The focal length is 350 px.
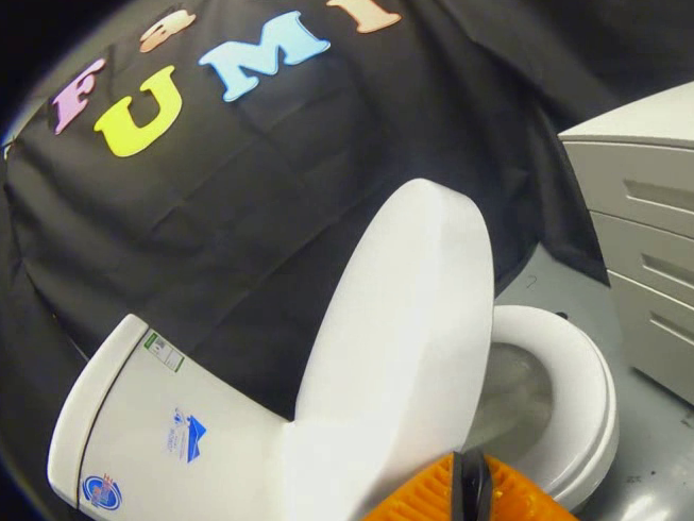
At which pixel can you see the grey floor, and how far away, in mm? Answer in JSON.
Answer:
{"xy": [690, 470], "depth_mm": 241}

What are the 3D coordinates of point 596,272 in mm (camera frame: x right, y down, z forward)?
(703, 19, 811)

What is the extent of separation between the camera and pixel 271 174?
97.2 cm

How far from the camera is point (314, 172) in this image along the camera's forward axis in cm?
98.4

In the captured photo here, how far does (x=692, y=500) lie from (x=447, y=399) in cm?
58.1

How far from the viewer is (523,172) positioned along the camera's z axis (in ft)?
3.39

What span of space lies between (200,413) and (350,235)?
73.2cm

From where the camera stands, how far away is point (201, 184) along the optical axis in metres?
0.95

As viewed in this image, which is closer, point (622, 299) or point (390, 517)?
point (390, 517)

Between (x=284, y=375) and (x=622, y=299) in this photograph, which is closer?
(x=622, y=299)

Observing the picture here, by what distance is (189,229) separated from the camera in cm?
96.3

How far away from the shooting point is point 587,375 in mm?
237

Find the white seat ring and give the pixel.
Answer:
(589, 401)

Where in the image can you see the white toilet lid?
(398, 342)

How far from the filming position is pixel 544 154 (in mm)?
934

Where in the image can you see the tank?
(148, 427)

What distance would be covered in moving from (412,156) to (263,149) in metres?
0.45

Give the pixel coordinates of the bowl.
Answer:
(520, 385)

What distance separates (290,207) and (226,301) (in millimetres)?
355

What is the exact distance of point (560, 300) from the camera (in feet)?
2.61

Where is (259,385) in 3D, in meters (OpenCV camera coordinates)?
(-0.311, 0.435, 1.053)

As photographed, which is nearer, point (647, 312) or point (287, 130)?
point (647, 312)
